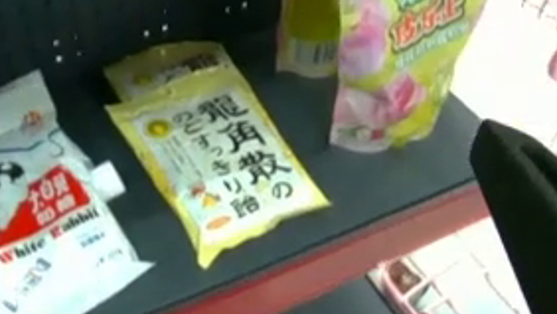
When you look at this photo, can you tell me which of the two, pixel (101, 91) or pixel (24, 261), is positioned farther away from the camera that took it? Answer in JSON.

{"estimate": "pixel (101, 91)"}

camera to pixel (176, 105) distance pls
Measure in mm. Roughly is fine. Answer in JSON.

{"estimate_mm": 617}

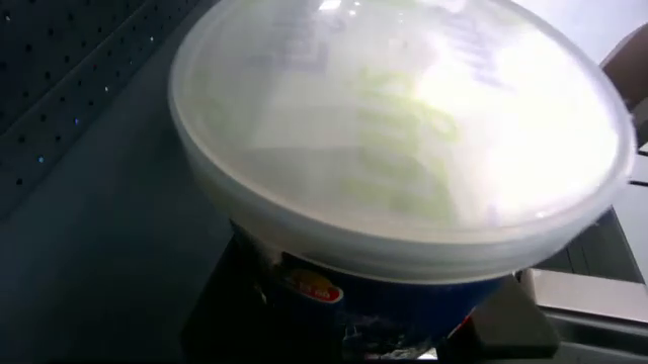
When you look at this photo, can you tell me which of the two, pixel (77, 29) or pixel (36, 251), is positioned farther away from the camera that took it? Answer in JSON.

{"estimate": "pixel (77, 29)"}

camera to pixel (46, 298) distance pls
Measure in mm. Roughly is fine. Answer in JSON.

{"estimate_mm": 236}

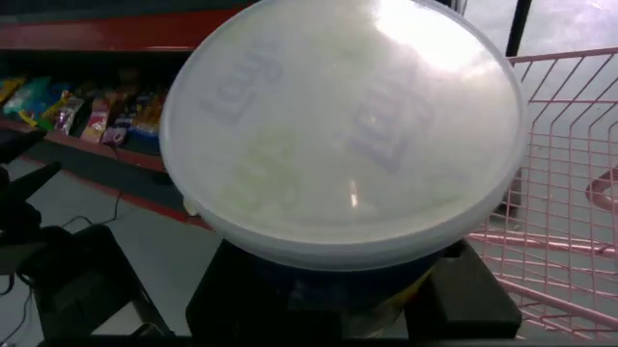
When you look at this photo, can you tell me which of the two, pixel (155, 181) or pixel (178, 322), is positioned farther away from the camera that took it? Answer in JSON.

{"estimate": "pixel (155, 181)"}

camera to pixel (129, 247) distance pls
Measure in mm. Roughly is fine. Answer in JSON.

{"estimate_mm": 1393}

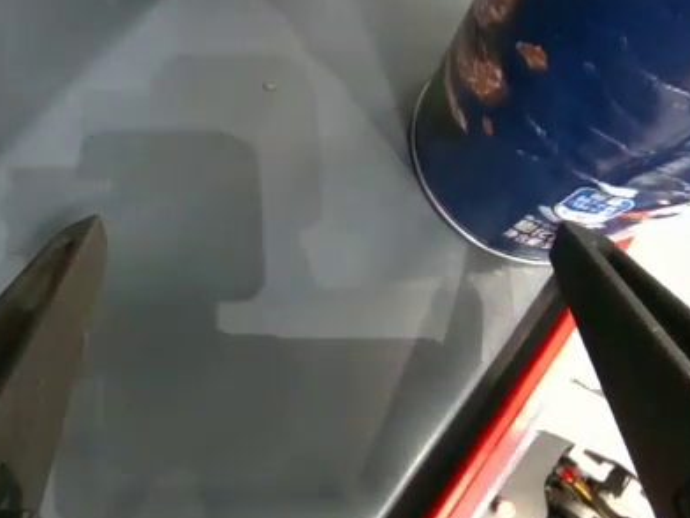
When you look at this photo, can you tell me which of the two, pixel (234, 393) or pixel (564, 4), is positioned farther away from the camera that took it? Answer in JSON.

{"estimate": "pixel (234, 393)"}

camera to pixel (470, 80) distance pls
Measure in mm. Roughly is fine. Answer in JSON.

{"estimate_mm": 124}

